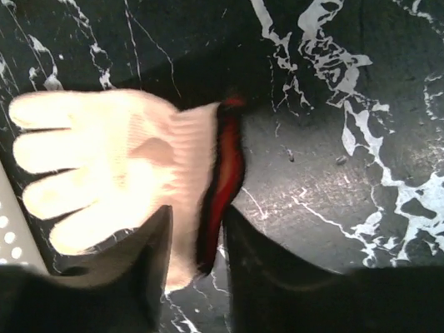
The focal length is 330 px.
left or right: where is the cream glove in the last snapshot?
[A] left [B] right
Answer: A
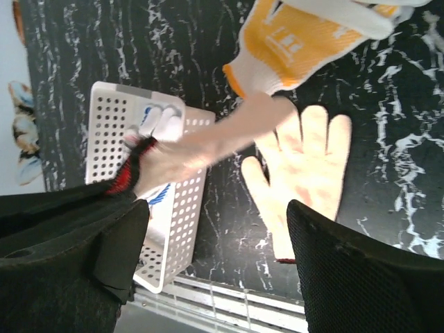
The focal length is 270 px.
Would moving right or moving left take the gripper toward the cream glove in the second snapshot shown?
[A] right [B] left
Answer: A
